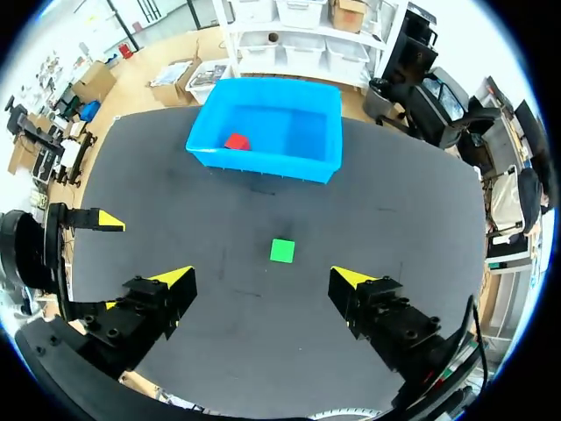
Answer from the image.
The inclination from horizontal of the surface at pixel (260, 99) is 84°.
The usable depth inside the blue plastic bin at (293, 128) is 7.0 cm.
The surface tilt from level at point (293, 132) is 1°.
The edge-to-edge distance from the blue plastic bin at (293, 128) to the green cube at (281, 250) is 9.2 cm.
